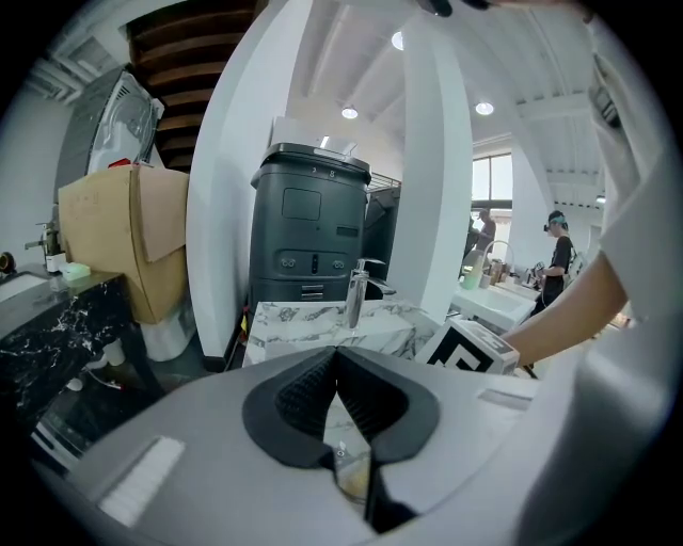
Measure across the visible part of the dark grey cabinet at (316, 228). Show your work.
Real size ≈ 50.5 cm
Edges: (253, 226), (363, 230)
Size in the image = sqrt((363 - 253)^2 + (230 - 226)^2) = 110 px
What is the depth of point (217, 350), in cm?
57.9
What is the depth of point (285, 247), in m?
0.651
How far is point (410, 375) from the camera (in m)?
0.064
